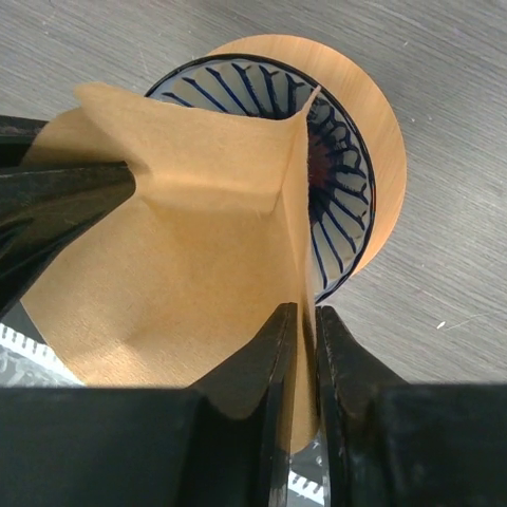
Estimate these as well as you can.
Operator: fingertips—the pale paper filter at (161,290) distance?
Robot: ~4.9 cm
